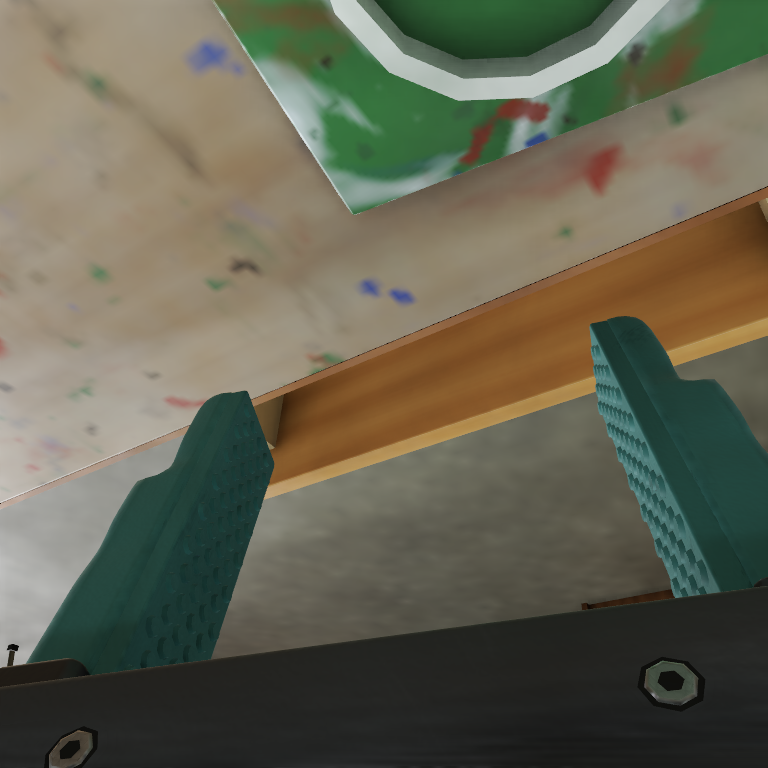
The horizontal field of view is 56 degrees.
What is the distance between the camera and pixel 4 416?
0.807 feet

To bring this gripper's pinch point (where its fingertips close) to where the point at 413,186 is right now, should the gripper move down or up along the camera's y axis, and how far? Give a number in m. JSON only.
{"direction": "up", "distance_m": 0.047}

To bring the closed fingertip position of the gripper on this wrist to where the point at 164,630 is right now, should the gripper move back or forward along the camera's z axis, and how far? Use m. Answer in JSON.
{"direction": "back", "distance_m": 0.050}

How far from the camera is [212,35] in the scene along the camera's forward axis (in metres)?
0.142

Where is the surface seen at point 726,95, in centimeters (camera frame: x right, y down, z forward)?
(6.9, -5.8, 14.7)

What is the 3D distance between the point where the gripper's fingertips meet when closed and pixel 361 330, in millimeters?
58

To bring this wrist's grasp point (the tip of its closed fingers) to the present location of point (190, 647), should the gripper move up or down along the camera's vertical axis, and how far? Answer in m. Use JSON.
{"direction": "down", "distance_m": 0.036}

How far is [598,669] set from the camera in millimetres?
58

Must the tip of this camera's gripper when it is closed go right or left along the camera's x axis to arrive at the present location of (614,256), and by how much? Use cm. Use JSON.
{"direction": "right", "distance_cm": 5.0}

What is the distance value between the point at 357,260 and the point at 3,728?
0.137m

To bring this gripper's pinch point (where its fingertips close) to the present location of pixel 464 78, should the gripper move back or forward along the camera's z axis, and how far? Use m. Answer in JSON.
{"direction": "back", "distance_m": 0.059}

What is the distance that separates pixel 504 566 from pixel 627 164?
206.0 cm

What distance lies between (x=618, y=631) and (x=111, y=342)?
0.611ft

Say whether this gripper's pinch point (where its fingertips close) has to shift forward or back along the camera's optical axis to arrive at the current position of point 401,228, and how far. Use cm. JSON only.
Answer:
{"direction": "forward", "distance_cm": 2.4}

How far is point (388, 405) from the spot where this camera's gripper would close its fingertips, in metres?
0.464

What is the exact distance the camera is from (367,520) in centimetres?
193.0

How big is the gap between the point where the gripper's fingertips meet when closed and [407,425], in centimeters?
43.8

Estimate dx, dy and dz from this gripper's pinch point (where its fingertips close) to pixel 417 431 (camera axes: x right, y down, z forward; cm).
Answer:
(1.9, 3.5, 42.7)

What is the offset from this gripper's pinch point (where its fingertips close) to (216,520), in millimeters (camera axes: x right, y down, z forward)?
(-37, 21, -27)

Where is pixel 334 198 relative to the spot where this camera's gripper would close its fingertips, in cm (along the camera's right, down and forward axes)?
(-2.0, -4.7, 1.8)
